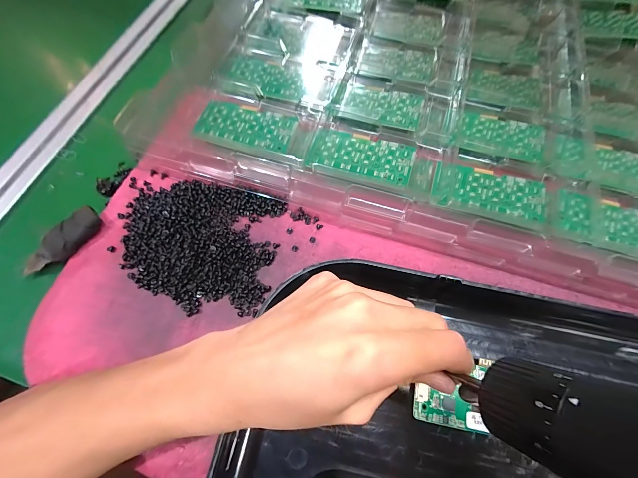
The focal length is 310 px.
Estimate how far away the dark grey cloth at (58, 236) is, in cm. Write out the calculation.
Opposite edges: (23, 274), (96, 212)
Physical span: about 8.1 cm
Span in the image = sqrt((96 - 23)^2 + (274 - 212)^2) = 96 px
Depth = focal length * physical span / span in the image = 310 * 8.1 / 96 = 26.2 cm
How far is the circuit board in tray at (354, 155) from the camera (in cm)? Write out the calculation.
Opposite edges: (312, 145), (411, 167)
Physical span: about 9.5 cm
Span in the image = sqrt((411 - 312)^2 + (167 - 145)^2) = 101 px
Depth = focal length * physical span / span in the image = 310 * 9.5 / 101 = 29.2 cm
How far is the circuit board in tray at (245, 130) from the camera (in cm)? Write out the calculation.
Opposite edges: (200, 115), (291, 136)
Physical span: about 9.0 cm
Span in the image = sqrt((291 - 200)^2 + (136 - 115)^2) = 93 px
Depth = focal length * physical span / span in the image = 310 * 9.0 / 93 = 30.0 cm
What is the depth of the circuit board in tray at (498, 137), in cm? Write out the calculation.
Opposite edges: (461, 129), (543, 146)
Physical span: about 8.2 cm
Span in the image = sqrt((543 - 461)^2 + (146 - 129)^2) = 84 px
Depth = focal length * physical span / span in the image = 310 * 8.2 / 84 = 30.3 cm
